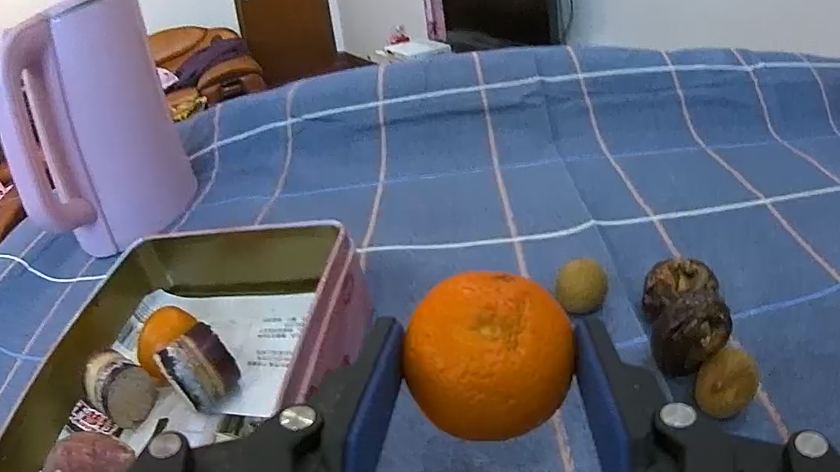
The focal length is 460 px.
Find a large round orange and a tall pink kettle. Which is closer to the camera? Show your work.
Large round orange: pixel (490, 354), depth ≈ 10.2 cm
Tall pink kettle: pixel (91, 142), depth ≈ 25.7 cm
Comparison: 10.2 < 25.7
Answer: large round orange
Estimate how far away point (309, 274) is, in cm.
23.7
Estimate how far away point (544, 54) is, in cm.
41.1
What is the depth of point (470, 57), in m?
0.414
